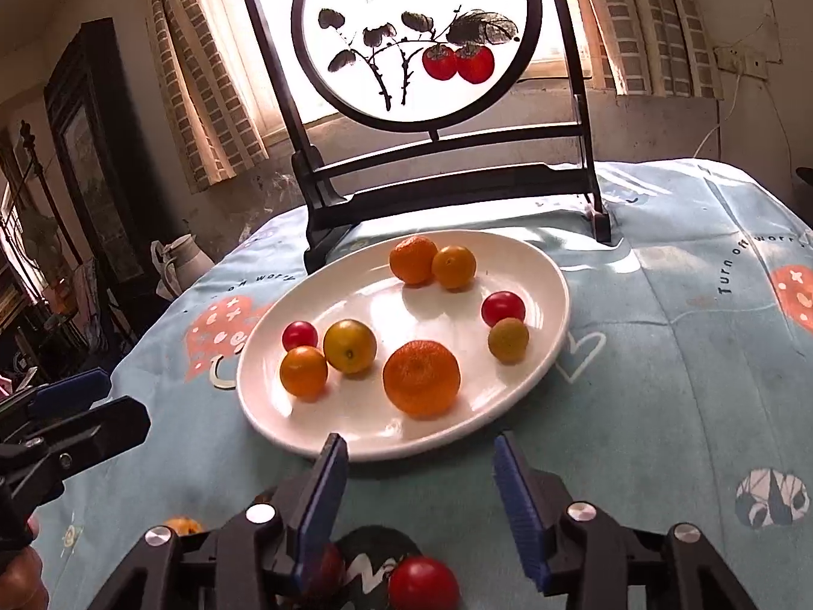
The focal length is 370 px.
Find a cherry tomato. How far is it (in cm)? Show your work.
Location: (503, 308)
Endpoints: (480, 311), (524, 304)
Size in the image = √((524 − 480)² + (311 − 304)²) = 45 px
Real size ≈ 3.1 cm
Distance = focal length × real size ÷ size in the image = 370 × 3.1 ÷ 45 = 25.5 cm
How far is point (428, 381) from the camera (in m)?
0.205
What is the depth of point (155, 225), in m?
1.194
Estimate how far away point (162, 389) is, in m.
0.321
